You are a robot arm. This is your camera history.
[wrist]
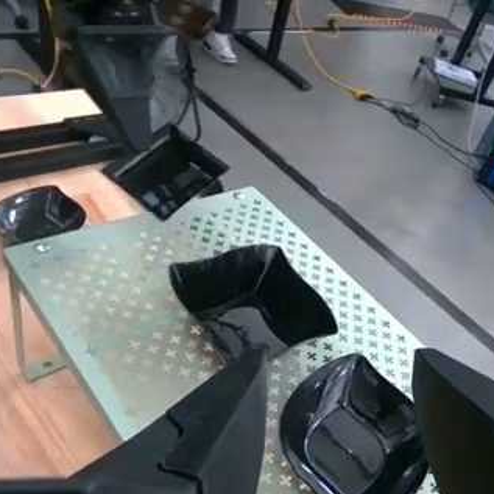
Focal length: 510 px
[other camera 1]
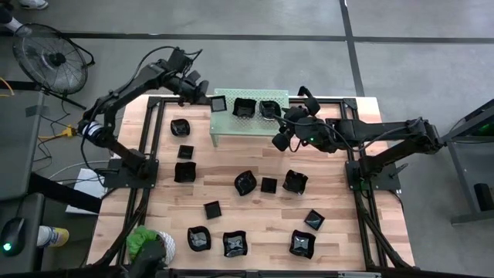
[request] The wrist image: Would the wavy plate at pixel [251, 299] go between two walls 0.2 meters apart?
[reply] Yes
